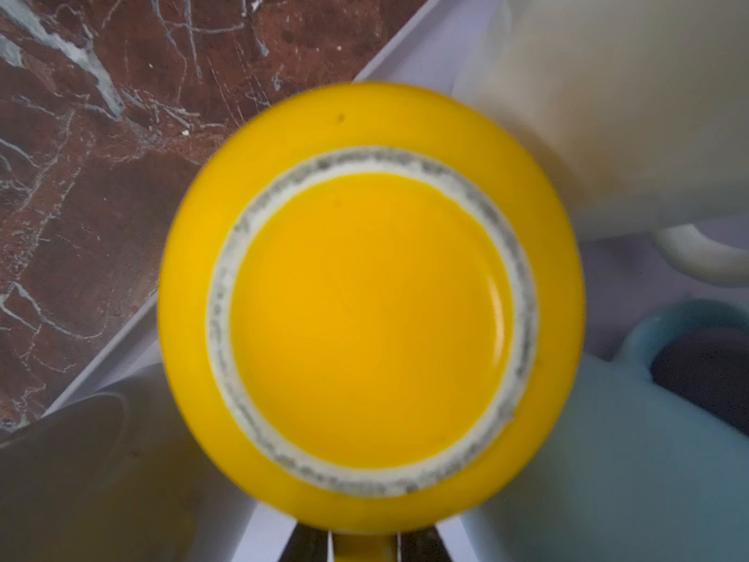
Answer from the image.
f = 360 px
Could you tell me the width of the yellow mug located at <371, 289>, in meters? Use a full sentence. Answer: Side to side, the width of the yellow mug located at <371, 289> is about 0.073 m.
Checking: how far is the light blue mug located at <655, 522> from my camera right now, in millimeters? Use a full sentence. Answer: The light blue mug located at <655, 522> lies at roughly 70 mm from the camera.
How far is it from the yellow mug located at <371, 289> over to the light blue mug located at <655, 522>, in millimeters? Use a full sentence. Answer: Between the yellow mug located at <371, 289> and the light blue mug located at <655, 522>, the distance is 70 mm.
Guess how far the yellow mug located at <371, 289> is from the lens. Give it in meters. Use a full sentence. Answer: The yellow mug located at <371, 289> is at a depth of 0.057 m.
